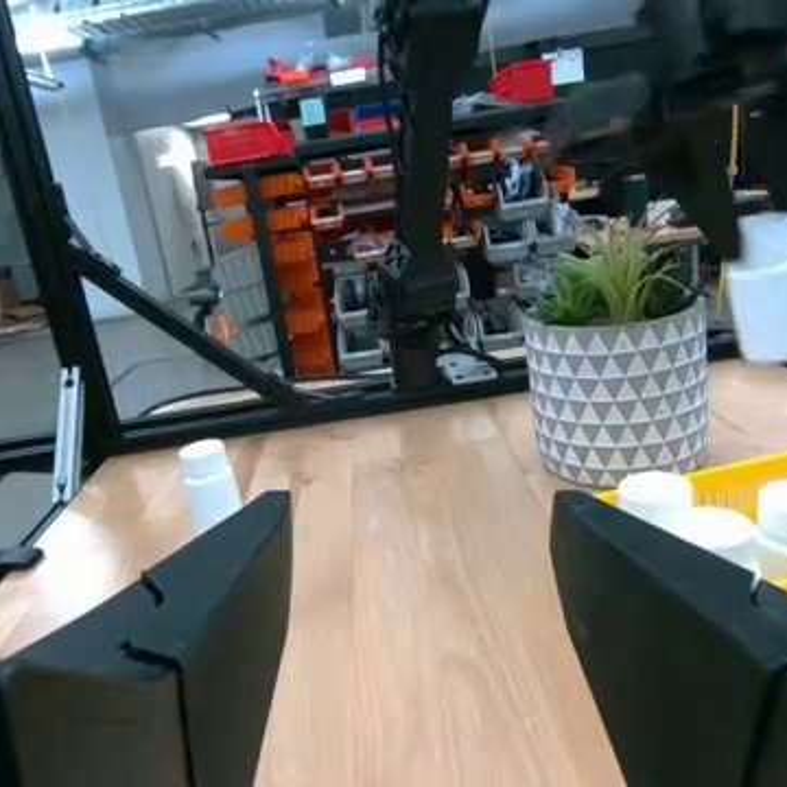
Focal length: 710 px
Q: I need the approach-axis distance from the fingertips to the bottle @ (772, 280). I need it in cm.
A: 26.4
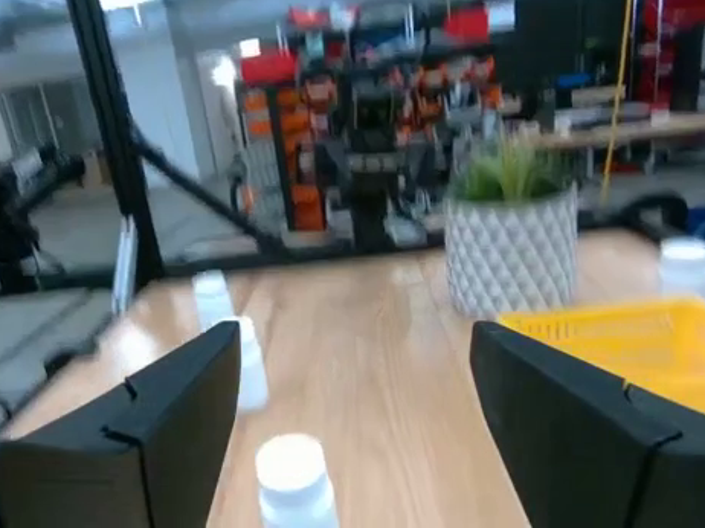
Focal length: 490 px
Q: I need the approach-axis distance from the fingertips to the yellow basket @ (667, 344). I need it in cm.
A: 23.2
